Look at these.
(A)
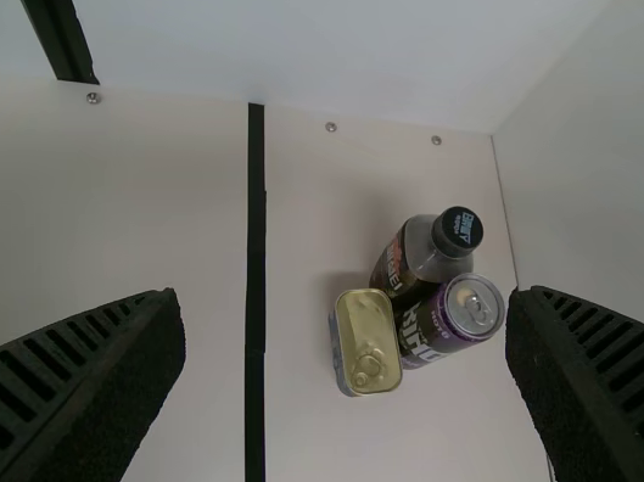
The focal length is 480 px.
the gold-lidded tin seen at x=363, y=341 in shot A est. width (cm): 6.1
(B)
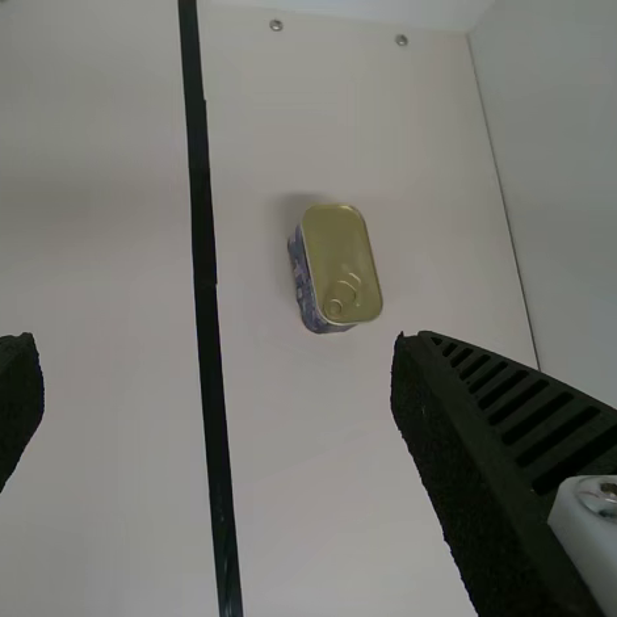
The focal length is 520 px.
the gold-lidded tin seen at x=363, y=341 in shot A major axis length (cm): 9.7
